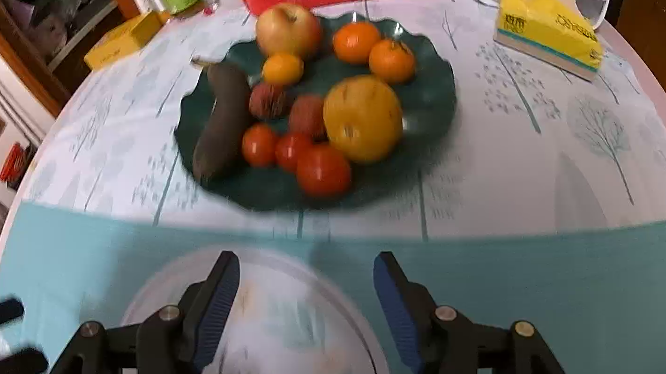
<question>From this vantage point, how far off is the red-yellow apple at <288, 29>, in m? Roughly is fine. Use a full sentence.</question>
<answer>Looking through the camera, the red-yellow apple at <288, 29> is about 0.23 m away.</answer>
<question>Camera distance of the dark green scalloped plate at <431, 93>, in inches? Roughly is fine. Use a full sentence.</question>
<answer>Looking through the camera, the dark green scalloped plate at <431, 93> is about 8 in away.</answer>
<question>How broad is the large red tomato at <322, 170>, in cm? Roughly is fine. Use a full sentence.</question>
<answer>The breadth of the large red tomato at <322, 170> is about 3 cm.</answer>
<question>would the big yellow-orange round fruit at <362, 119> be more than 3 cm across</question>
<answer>Yes.</answer>
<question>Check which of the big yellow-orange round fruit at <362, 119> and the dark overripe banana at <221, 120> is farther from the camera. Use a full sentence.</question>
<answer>Comparing the dark overripe banana at <221, 120> and the big yellow-orange round fruit at <362, 119>, the more distant object is the dark overripe banana.</answer>
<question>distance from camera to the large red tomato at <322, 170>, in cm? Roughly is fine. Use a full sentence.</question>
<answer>The large red tomato at <322, 170> appears at a camera distance of 17 cm.</answer>
